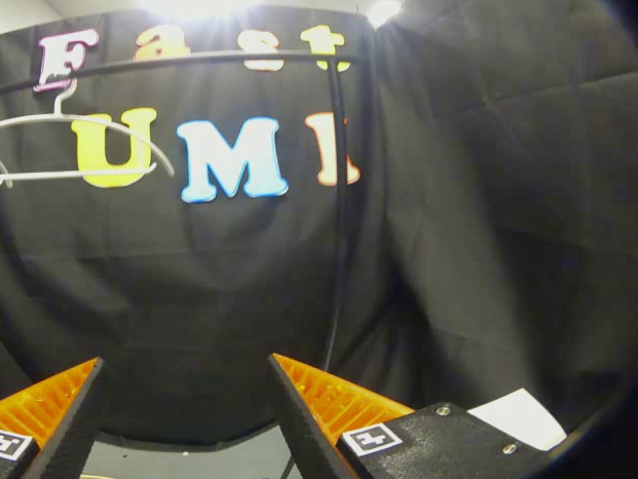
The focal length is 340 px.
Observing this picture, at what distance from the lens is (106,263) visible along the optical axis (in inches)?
34.81

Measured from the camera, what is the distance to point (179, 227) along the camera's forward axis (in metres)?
0.962

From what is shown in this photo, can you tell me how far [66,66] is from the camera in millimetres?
794

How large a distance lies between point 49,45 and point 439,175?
1.522 meters

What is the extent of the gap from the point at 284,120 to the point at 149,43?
2.034 feet

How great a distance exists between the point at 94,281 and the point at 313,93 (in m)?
1.076

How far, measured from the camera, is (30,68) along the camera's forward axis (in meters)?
0.731

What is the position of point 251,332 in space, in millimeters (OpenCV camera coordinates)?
(-208, 357, 1067)

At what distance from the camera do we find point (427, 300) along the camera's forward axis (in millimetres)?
932

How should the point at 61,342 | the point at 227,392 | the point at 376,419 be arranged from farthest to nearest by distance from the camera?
the point at 227,392
the point at 61,342
the point at 376,419

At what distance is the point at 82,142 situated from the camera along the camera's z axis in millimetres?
861

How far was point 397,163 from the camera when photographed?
114.6cm

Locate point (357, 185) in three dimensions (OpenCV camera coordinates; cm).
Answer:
(14.4, -21.2, 118.4)

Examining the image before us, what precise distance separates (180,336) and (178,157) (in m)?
0.675

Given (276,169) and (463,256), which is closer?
(463,256)

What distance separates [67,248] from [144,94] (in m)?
0.672

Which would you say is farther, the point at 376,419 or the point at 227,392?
the point at 227,392

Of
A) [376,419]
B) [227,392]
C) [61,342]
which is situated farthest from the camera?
[227,392]

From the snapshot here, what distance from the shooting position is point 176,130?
3.139ft

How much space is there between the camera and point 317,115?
1113 mm

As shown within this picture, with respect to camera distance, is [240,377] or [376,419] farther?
[240,377]

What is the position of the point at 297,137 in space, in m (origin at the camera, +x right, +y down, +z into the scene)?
(-0.058, -0.390, 1.088)

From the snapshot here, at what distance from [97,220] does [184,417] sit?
0.912 metres
